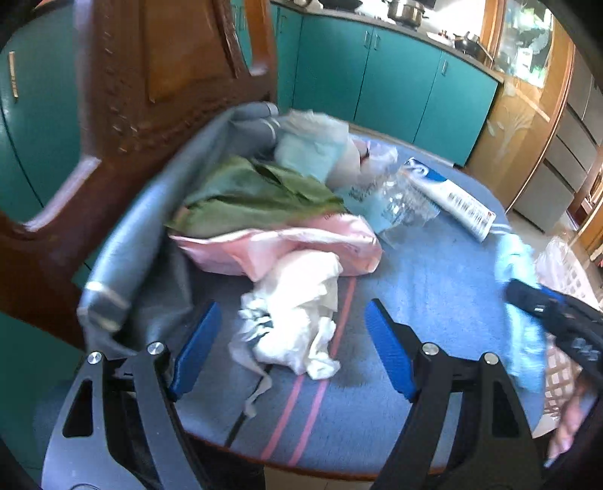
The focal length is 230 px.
Estimate how far from the lens the surface at <117, 168> is. Round it.

0.11 m.

How much farther away does the blue cloth seen at <415, 271> sit than the crumpled white tissue wad seen at <298, 317>? Round it.

0.06 m.

What is the Euclidean distance between the surface at <123, 323> and the pink bag seen at <302, 245>? Round it.

0.11 m.

I'm wondering how far the crumpled white tissue wad seen at <298, 317> is from the surface at <217, 97>. Round it.

0.20 m.

What's the 3D distance the blue cloth seen at <415, 271> to the white-blue box seen at <452, 196>? Round it.

0.12 m.

how far between the surface at <241, 88> and the surface at <174, 84>
Round it.

0.11 m.

Estimate depth: the pink bag seen at <302, 245>. Round it.

0.14 m.

